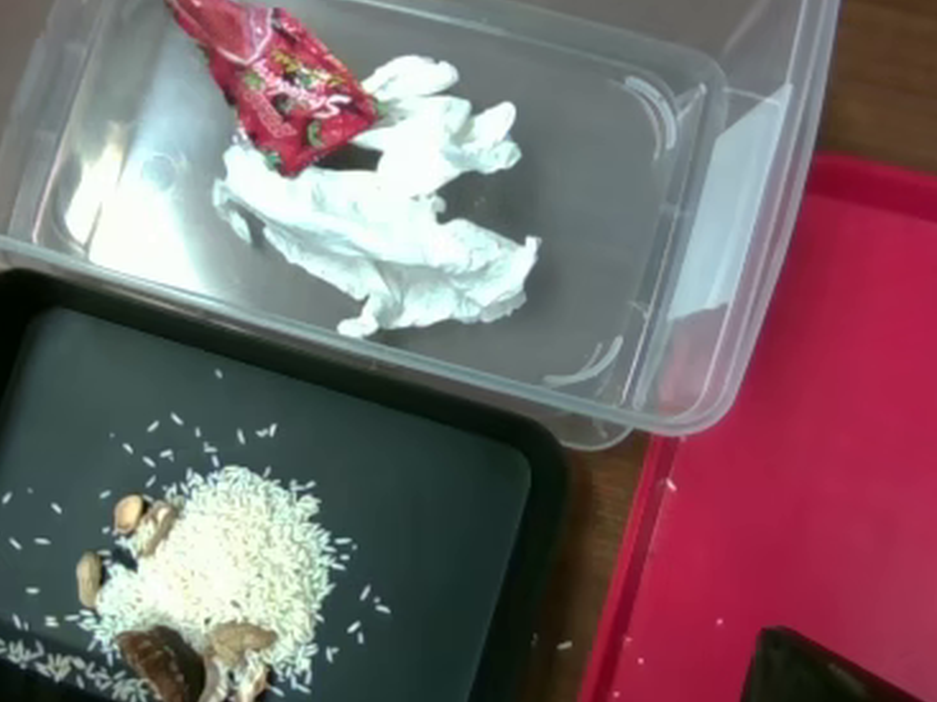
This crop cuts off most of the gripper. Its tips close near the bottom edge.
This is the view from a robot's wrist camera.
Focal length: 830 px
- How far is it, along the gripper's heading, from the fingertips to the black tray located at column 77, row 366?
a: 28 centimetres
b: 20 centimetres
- a
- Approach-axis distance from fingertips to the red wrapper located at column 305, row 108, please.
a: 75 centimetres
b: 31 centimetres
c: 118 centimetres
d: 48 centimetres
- b
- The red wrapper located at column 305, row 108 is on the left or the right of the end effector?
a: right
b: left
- b
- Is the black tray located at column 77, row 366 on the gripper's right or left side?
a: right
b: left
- b
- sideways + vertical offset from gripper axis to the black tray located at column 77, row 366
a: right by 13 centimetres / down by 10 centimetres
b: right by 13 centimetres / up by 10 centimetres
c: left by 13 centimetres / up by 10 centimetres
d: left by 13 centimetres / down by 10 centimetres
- d
